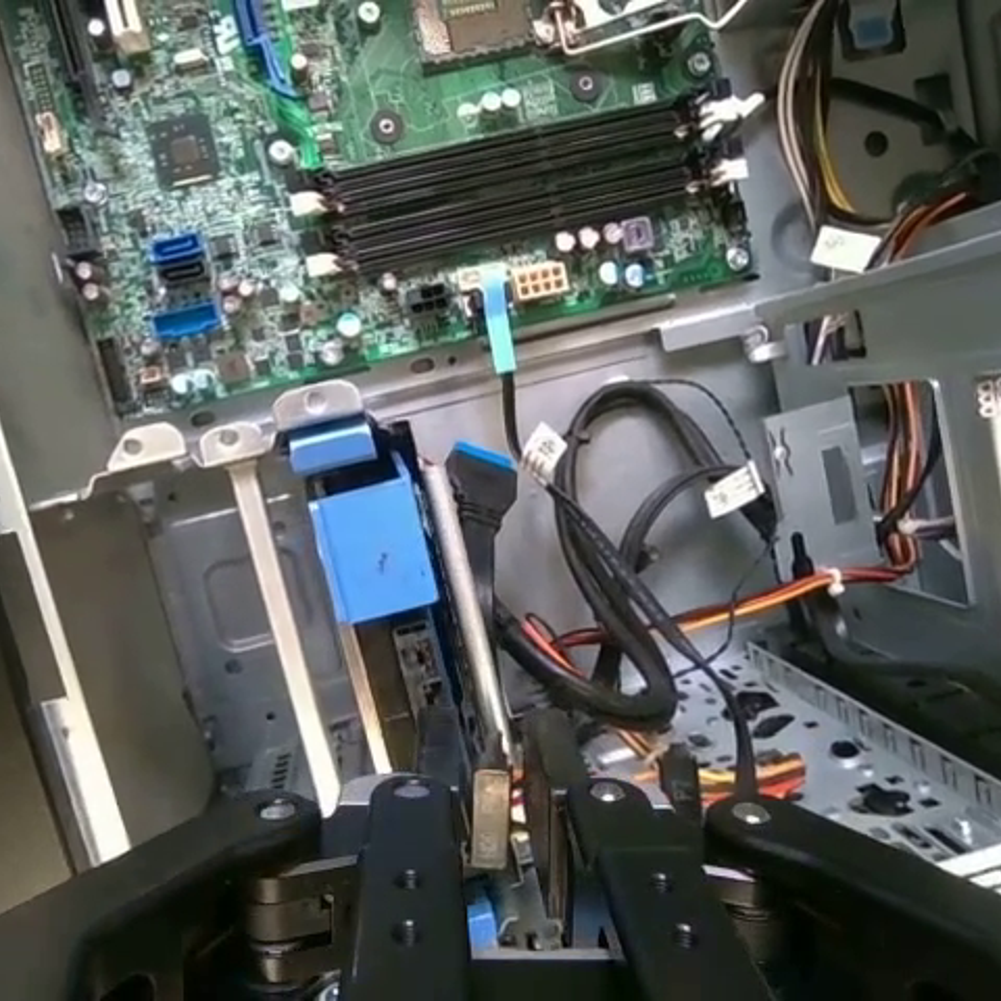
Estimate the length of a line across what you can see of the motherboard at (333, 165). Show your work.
Physical size ≈ 23.3 cm
Endpoints: (55, 212), (708, 102)
Size in pixels = √((708 - 55)² + (212 - 102)²) = 662 px
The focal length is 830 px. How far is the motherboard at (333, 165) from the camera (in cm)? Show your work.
Depth = focal length × physical size / size in pixels = 830 × 23.3 / 662 = 29.2 cm
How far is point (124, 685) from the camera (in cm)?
24.3
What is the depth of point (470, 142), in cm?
29.4
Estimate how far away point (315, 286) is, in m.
0.296
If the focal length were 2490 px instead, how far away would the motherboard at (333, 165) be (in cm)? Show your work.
Depth = focal length × physical size / size in pixels = 2490 × 23.3 / 662 = 87.6 cm
